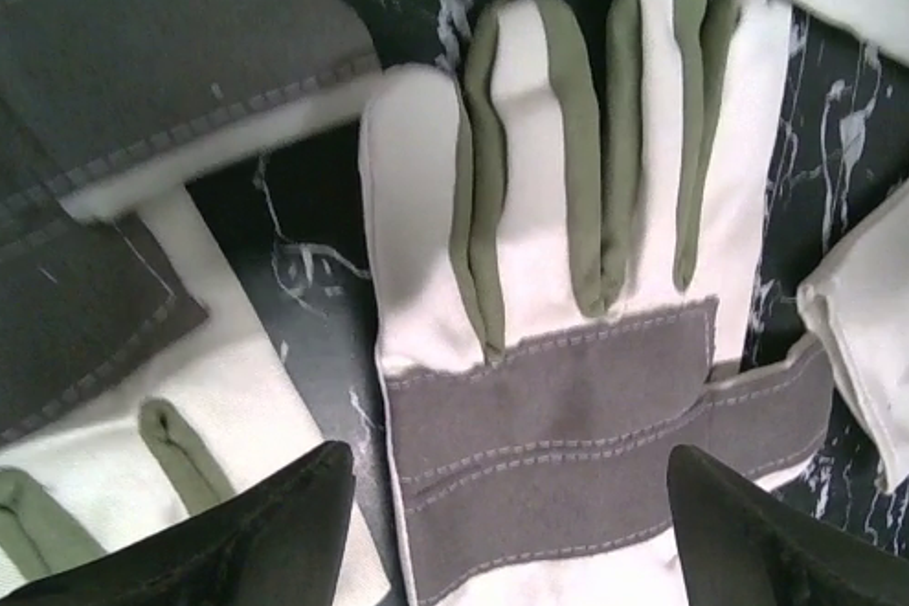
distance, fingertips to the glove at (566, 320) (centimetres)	7
